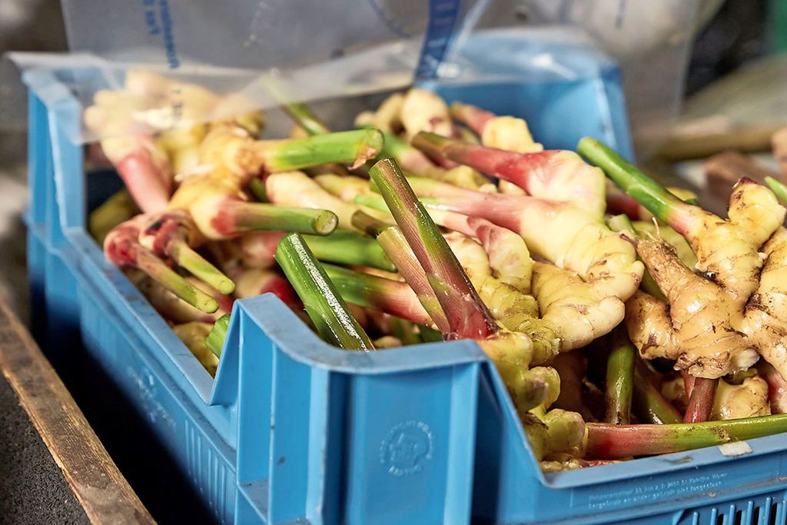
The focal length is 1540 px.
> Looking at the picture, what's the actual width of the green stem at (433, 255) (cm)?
1.6
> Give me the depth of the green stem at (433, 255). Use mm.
739
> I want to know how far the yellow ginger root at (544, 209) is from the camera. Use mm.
847
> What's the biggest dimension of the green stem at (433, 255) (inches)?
3.8
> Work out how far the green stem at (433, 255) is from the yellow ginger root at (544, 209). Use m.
0.128
